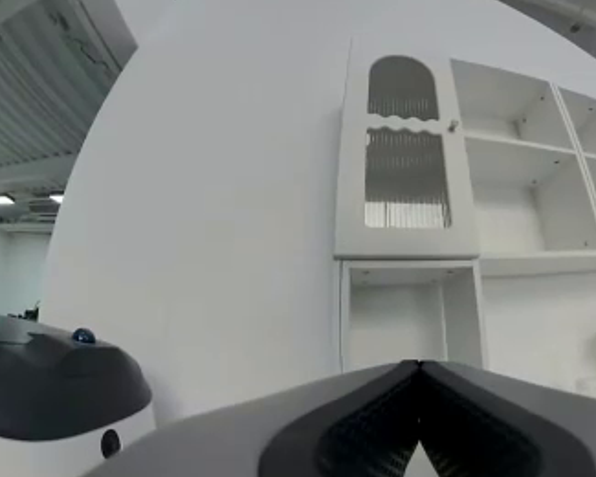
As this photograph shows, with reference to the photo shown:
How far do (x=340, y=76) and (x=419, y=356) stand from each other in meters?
1.001

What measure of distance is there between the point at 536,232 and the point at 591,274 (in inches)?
10.92

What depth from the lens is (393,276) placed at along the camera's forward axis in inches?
22.57

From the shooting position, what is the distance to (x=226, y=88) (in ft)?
3.393

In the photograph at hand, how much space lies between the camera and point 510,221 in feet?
2.254

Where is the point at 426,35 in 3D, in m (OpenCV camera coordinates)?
(0.506, -0.949, 1.001)

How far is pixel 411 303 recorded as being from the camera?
0.691 metres

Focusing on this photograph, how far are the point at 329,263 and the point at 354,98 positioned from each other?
428 mm

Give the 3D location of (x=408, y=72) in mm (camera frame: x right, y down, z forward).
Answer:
(258, -447, 626)

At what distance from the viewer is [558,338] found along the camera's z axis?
0.558m

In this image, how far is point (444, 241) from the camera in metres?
0.476

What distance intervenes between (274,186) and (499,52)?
1236mm

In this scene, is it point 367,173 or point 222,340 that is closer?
point 367,173

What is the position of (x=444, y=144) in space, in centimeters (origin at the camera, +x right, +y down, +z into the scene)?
(31.6, -22.0, 54.1)

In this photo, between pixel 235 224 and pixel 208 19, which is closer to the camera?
pixel 235 224

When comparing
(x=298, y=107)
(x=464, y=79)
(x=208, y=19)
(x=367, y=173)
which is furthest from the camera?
(x=208, y=19)

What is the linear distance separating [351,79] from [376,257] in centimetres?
45.8

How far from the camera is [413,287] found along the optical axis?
2.303ft

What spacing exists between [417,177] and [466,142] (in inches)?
7.99

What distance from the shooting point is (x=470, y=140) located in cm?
56.1

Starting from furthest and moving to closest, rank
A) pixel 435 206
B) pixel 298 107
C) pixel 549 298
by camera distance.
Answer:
pixel 298 107 → pixel 549 298 → pixel 435 206

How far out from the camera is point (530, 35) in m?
0.960

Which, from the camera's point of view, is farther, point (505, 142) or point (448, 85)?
point (448, 85)
